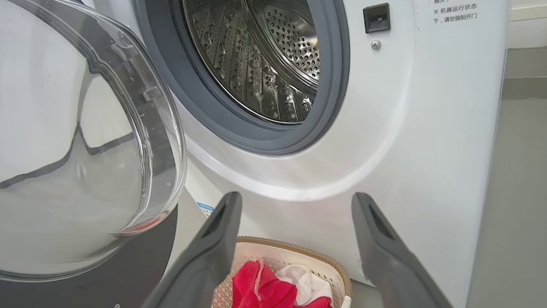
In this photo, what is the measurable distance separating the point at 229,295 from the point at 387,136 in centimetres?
44.1

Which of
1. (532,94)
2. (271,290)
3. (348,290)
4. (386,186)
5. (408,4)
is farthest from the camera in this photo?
(532,94)

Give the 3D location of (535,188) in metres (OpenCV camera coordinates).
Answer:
(0.580, 0.077, 0.563)

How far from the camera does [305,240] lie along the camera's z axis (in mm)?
517

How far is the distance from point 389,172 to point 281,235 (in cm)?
30.6

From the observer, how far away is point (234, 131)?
1.588 ft

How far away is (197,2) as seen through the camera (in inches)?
19.65

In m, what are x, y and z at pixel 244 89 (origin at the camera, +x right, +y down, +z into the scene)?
(-0.061, -0.137, 0.588)

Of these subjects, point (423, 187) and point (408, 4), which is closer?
point (408, 4)

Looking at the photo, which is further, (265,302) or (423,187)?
(265,302)

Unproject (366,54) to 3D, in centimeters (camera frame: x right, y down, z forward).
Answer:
(9.5, -10.1, 27.3)

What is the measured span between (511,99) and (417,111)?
2.745 ft

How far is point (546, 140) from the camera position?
2.135 ft

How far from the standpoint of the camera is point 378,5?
9.42 inches

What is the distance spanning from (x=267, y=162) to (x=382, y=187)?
0.20 metres

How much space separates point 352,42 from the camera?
10.79 inches

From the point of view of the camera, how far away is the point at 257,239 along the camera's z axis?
1.739ft

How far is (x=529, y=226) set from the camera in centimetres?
50.4

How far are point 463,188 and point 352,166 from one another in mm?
131

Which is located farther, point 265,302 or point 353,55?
point 265,302

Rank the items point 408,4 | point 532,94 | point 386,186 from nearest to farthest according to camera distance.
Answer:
point 408,4
point 386,186
point 532,94

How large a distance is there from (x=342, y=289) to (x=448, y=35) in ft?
1.19

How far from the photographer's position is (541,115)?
2.370 ft
